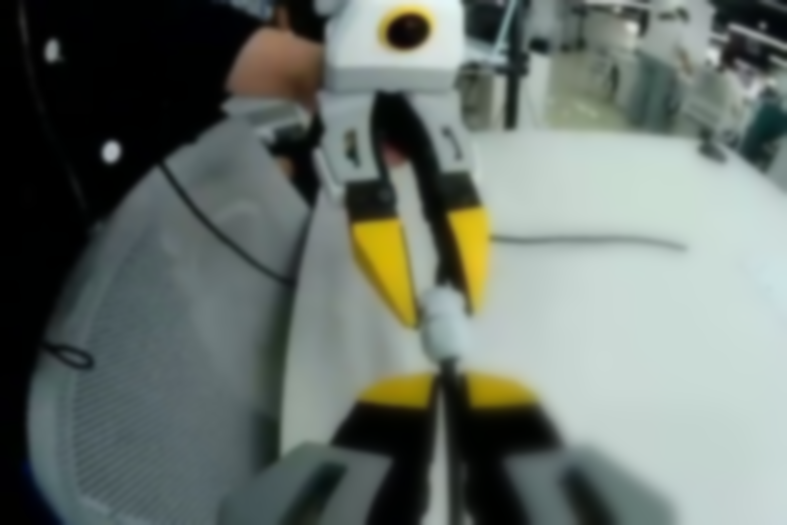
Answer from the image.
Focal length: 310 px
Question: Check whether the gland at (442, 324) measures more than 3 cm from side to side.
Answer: No

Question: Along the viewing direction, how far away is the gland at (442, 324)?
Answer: 12.2 cm

